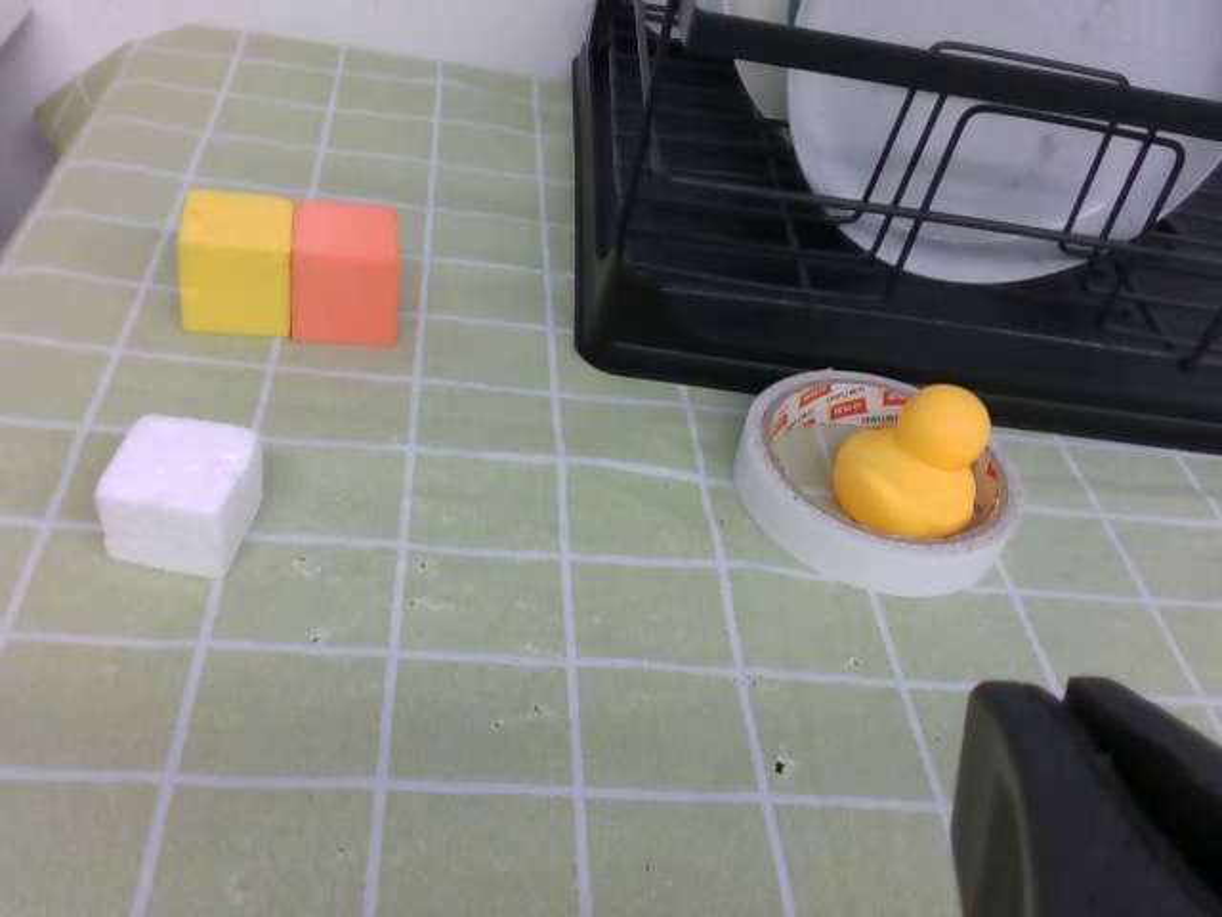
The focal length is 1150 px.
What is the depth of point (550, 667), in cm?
33.3
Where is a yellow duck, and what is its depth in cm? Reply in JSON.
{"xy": [902, 478], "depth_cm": 39.0}
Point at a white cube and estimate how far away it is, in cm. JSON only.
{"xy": [180, 488], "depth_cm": 32.2}
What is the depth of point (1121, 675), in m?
0.373
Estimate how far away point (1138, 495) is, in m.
0.452
